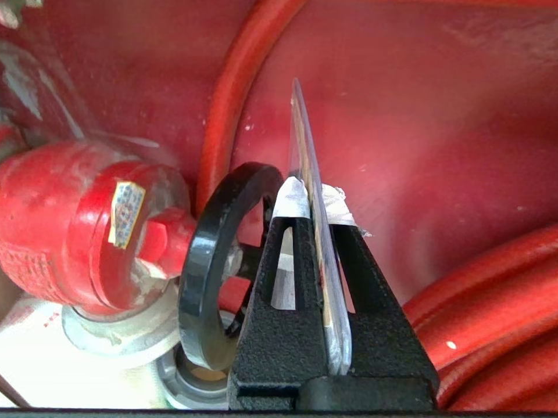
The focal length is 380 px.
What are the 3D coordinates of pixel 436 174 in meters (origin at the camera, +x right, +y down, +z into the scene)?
(0.095, -0.021, 0.227)

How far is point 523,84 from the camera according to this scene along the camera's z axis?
0.181 metres

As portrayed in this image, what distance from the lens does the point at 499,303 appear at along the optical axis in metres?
0.164

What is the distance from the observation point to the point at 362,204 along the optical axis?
0.853 feet

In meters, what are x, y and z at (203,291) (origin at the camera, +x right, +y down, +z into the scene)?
(-0.034, 0.037, 0.167)

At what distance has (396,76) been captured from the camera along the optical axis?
200mm

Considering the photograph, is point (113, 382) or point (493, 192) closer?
point (493, 192)

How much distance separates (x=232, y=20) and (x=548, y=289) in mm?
200

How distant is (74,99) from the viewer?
28.9cm

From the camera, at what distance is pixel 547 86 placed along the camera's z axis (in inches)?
7.02

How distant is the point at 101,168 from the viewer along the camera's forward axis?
0.684ft

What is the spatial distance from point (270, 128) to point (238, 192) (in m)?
0.083

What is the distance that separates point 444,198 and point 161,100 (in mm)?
198

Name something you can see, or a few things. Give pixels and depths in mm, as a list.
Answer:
- coiled red hose [532, 278]: 158 mm
- red valve [56, 232]: 193 mm

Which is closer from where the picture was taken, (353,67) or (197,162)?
(353,67)

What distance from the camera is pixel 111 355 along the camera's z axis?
274 mm

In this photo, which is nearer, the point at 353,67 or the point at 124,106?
the point at 353,67

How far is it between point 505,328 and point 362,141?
12.5cm
